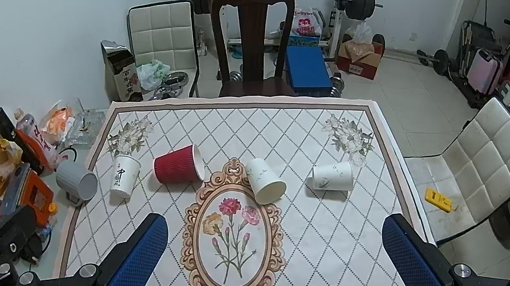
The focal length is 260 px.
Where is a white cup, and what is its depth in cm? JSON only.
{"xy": [265, 180], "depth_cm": 53.2}
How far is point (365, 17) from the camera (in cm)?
186.9
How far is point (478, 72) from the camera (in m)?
2.02
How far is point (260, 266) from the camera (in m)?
0.47
